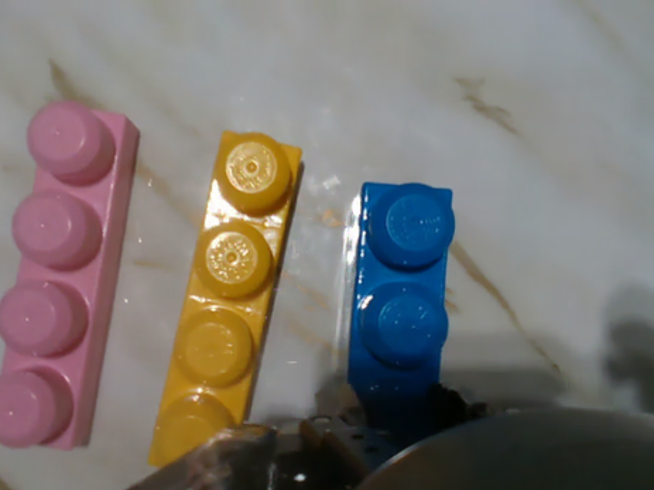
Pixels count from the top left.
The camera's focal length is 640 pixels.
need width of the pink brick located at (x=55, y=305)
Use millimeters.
35mm.

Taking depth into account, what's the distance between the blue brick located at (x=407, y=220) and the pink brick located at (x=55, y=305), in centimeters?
12.3cm.

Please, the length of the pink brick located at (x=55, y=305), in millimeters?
118mm.

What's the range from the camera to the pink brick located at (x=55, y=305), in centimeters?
22.2cm.

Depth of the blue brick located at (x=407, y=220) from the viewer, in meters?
0.194m.

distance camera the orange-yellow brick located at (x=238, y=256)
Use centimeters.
22.2cm.

